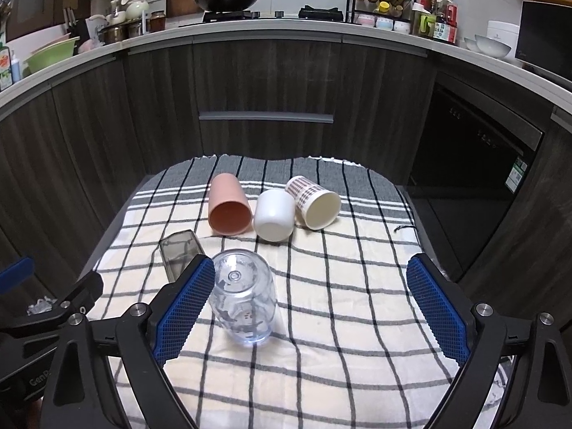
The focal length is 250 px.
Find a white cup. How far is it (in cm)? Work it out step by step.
Position in the image: (276, 205)
Opposite edges: (271, 241), (277, 189)
Apparent span = √((277 - 271)² + (241 - 189)²) = 52 px
Real span ≈ 8.5 cm
Distance from the camera = focal length · real span / apparent span = 250 · 8.5 / 52 = 40.9 cm
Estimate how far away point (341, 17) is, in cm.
94.9
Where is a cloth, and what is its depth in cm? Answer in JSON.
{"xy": [351, 361], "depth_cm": 25.3}
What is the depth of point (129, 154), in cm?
101.3
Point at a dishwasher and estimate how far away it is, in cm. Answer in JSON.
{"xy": [476, 151], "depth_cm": 65.4}
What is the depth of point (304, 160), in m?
0.625
